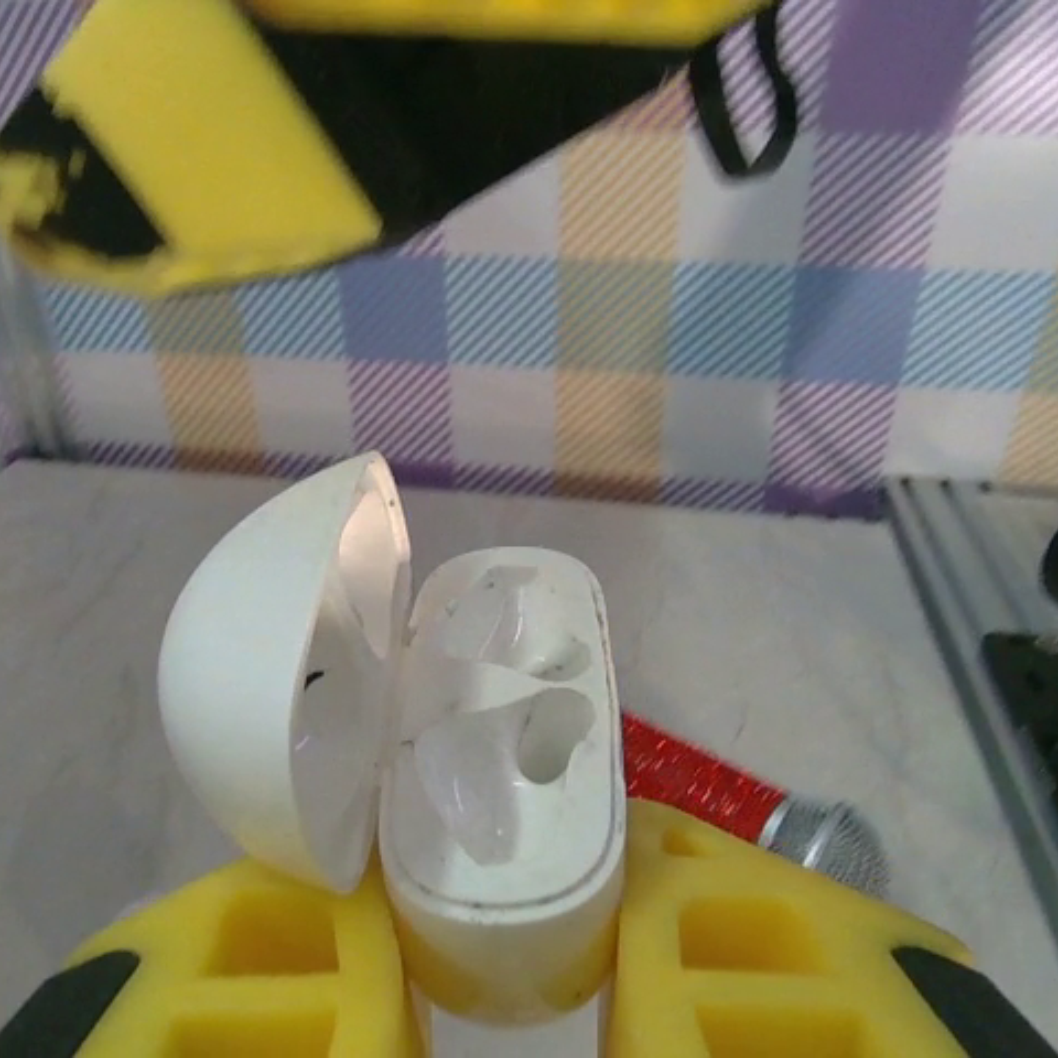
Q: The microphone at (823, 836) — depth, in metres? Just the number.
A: 0.326
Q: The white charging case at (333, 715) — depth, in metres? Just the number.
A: 0.068
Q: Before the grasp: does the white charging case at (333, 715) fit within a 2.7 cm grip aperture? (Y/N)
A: N
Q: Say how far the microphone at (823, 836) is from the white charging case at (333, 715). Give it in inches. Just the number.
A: 12.1
